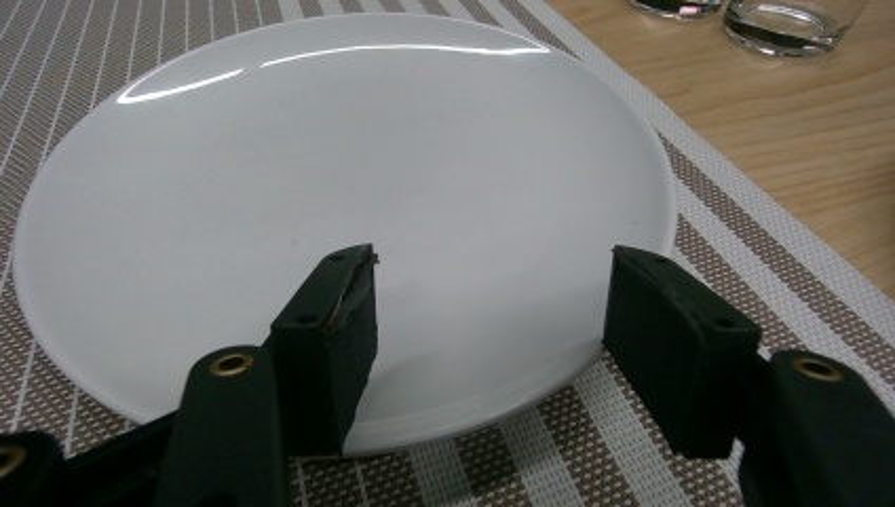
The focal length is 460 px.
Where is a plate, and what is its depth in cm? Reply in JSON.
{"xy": [340, 201], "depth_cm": 15.6}
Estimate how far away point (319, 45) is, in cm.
20.7
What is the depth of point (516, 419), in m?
0.114
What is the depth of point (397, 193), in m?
0.159
